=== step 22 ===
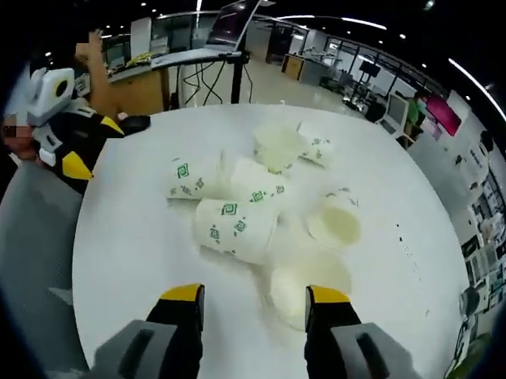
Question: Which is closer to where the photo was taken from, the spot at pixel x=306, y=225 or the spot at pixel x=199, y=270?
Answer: The spot at pixel x=199, y=270

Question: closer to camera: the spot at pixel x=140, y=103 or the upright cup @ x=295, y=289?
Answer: The upright cup @ x=295, y=289

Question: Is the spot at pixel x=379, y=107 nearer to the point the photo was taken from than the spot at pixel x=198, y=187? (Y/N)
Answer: N

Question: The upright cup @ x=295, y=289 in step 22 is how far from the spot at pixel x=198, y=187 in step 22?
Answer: ~0.174 m

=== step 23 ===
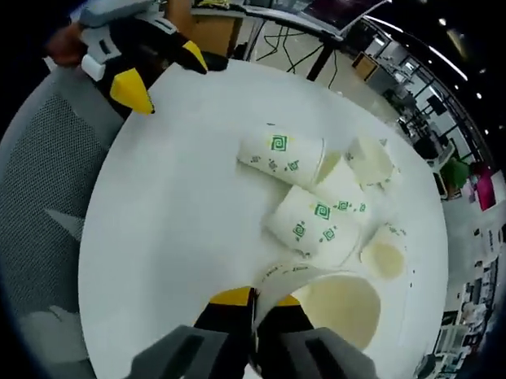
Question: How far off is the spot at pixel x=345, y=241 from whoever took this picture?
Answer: ~0.137 m

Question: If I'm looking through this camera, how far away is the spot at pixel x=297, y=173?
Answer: ~0.177 m

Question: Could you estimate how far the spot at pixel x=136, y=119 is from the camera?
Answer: ~0.206 m

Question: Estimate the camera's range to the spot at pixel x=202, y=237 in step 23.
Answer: ~0.170 m

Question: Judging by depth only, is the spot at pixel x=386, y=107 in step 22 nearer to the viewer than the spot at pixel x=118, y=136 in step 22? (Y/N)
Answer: N

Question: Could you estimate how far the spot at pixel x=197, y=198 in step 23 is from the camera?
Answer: ~0.186 m

